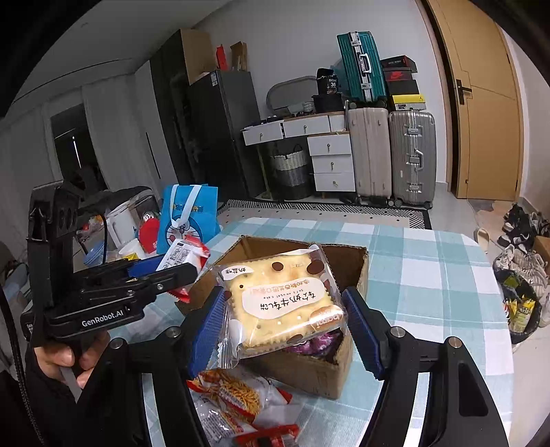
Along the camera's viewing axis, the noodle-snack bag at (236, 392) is 16.7 cm out.
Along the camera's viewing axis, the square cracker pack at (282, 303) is 12.0 cm out.
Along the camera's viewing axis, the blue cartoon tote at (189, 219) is 67.7 cm out.
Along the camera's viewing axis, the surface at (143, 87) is 245.2 cm out.
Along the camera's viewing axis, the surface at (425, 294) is 30.5 cm out.
